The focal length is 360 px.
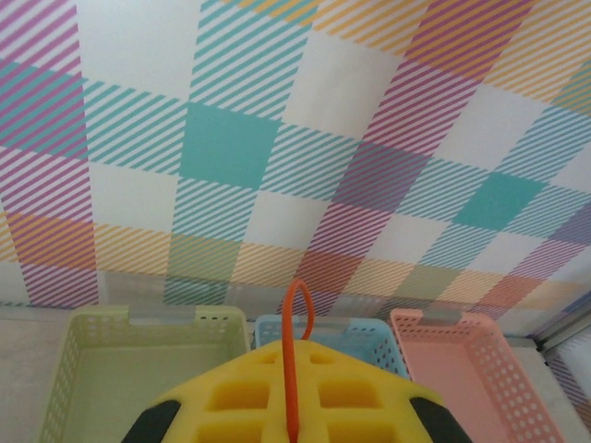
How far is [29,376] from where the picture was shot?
1.410ft

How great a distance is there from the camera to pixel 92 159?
35.5 cm

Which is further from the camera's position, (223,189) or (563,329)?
(563,329)

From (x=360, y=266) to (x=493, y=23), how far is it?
329 mm

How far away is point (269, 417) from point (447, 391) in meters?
0.636

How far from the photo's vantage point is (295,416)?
0.189ft

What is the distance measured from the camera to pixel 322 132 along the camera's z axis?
36.3 centimetres

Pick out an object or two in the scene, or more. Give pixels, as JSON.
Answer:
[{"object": "thin orange-red cable", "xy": [289, 369]}]

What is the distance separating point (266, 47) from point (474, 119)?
22.6 cm

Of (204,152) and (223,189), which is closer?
(204,152)

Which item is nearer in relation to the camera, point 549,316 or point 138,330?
point 138,330

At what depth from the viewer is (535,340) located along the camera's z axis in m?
0.769

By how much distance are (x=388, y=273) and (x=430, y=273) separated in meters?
0.072

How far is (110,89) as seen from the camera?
31.0 centimetres

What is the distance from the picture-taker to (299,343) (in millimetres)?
87

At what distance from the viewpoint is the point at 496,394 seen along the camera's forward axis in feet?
1.932

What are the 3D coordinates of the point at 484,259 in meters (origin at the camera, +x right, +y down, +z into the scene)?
(0.297, 0.057, 0.551)

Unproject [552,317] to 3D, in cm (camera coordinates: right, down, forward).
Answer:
(52.4, 18.8, 71.6)
